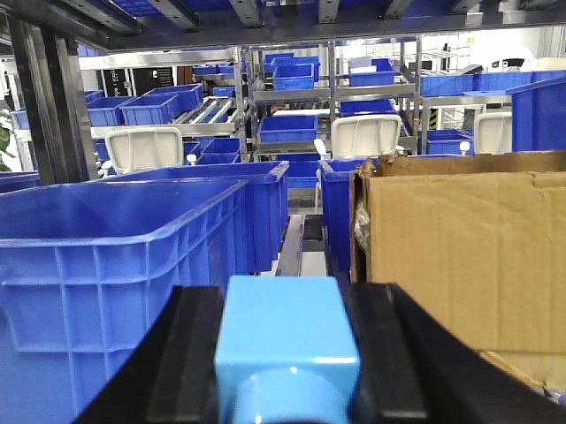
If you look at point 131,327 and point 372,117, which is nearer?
point 131,327

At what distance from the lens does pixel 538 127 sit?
941mm

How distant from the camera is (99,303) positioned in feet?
0.977

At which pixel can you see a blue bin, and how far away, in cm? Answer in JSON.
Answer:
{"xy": [115, 255], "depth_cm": 29.3}

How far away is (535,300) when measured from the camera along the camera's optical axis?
0.375 metres

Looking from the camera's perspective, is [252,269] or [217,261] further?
[252,269]

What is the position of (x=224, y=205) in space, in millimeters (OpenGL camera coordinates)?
(-70, -9, -516)

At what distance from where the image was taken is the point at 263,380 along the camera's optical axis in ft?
0.269

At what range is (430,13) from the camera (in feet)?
3.121

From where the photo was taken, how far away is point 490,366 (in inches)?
3.06

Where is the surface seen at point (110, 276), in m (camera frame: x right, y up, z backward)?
(-0.117, -0.054, -0.297)

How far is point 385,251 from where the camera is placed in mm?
391

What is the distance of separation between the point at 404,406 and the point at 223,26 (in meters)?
1.014

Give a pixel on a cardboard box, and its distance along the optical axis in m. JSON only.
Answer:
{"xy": [459, 255], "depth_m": 0.381}

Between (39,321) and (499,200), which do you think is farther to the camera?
(499,200)

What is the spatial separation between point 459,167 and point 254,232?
328mm

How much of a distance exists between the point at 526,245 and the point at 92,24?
89.0 centimetres

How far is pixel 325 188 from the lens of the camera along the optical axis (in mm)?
773

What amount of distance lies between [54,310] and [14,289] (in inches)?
1.15
